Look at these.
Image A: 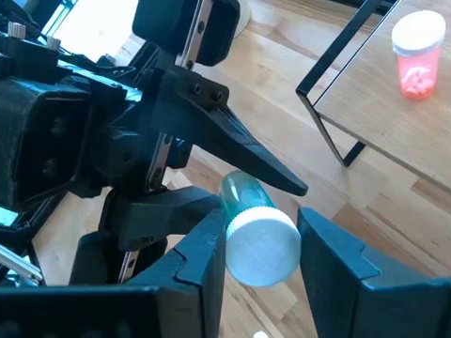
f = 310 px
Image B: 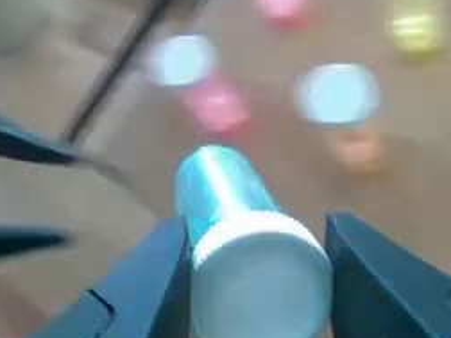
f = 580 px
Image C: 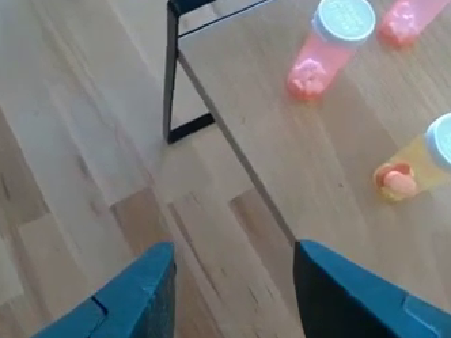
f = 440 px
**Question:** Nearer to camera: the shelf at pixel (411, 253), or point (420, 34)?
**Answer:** shelf at pixel (411, 253)

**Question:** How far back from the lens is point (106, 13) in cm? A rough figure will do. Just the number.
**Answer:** 43

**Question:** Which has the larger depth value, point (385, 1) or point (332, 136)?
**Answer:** point (385, 1)

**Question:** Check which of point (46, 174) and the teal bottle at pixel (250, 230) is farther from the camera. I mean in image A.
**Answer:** point (46, 174)

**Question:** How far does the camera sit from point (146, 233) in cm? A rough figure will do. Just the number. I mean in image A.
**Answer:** 17

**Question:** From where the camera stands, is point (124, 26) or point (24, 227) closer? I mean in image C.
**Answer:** point (24, 227)

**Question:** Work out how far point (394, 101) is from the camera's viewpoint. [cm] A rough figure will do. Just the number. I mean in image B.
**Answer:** 29

